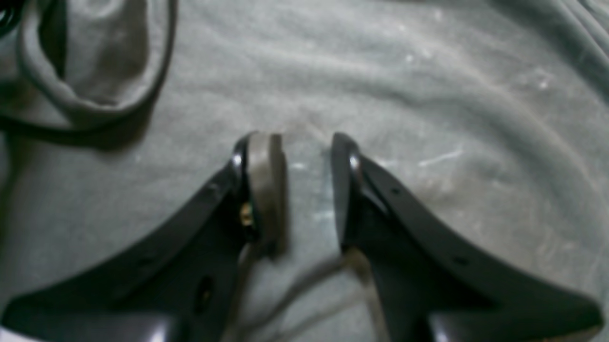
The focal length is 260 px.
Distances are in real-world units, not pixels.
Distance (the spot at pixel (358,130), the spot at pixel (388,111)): 0.8 inches.
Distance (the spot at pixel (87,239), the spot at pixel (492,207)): 7.8 inches.
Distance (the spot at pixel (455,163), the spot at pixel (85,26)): 7.6 inches.
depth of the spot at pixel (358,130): 5.3 inches.
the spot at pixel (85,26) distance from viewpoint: 4.9 inches.
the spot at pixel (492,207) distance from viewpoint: 5.1 inches.
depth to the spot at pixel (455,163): 5.2 inches.
